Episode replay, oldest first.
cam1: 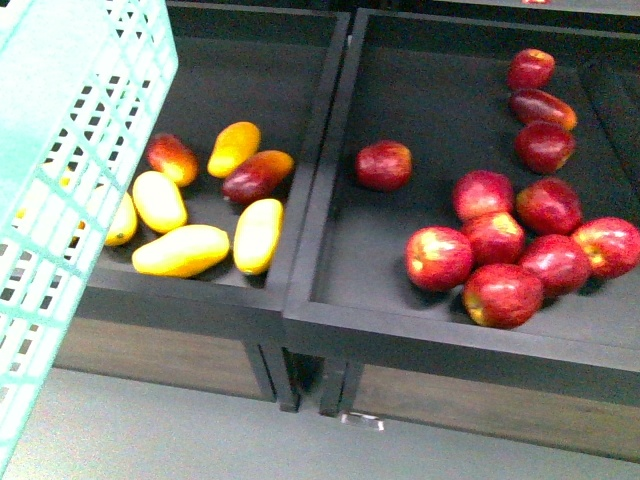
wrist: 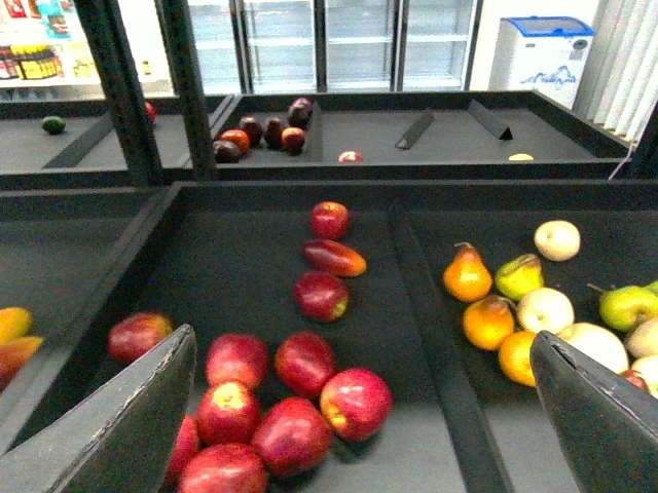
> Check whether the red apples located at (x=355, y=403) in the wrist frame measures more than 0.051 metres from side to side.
yep
